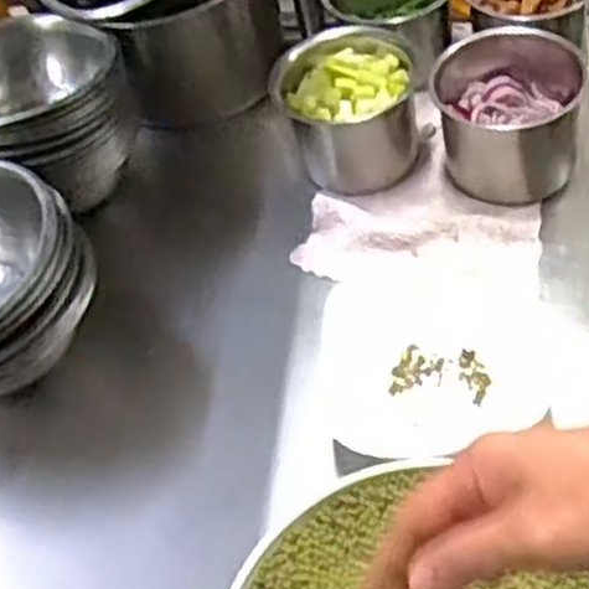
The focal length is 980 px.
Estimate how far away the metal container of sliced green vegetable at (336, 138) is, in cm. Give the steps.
Opposite edges: (345, 26), (345, 196)
Physical span ≈ 13.9 cm
Apparent span = 196 − 26 = 170 px
Distance from the camera = focal length × physical span ÷ apparent span = 980 × 13.9 ÷ 170 = 80.1 cm
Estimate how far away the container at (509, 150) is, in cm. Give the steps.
Opposite edges: (508, 26), (507, 206)
Physical span ≈ 14.4 cm
Apparent span = √((508 − 507)² + (206 − 26)²) = 180 px
Distance from the camera = focal length × physical span ÷ apparent span = 980 × 14.4 ÷ 180 = 78.4 cm
